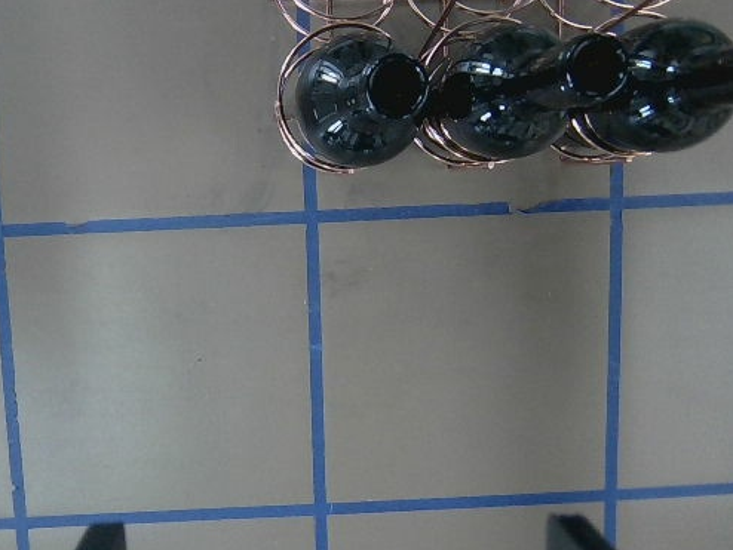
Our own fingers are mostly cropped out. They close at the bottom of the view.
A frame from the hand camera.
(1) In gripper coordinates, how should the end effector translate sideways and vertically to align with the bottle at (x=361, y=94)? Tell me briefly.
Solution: Shift 0.021 m right and 0.120 m up.
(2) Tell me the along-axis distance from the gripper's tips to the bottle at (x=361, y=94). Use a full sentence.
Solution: The remaining forward travel before the fingers are even with the bottle at (x=361, y=94) is 0.136 m.
